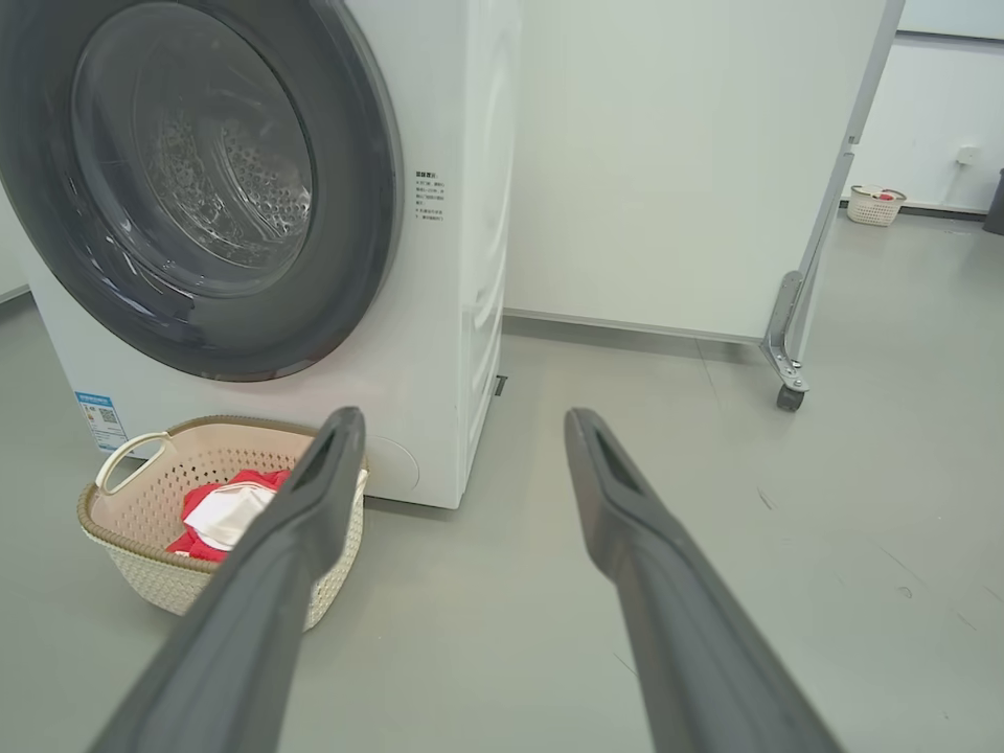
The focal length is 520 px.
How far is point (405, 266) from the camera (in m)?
0.526
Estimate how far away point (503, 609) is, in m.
0.614
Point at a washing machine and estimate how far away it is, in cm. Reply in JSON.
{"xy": [251, 147], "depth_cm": 51.1}
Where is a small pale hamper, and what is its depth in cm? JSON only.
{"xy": [219, 446], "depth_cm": 67.7}
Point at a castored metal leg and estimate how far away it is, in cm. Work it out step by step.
Position in the image: (791, 289)
Opposite edges: (781, 282), (787, 410)
Apparent size = sqrt((787 - 781)^2 + (410 - 282)^2) = 128 px
Physical size ≈ 25.2 cm
Depth = focal length * physical size / apparent size = 520 * 25.2 / 128 = 102.4 cm
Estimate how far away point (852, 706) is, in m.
0.522
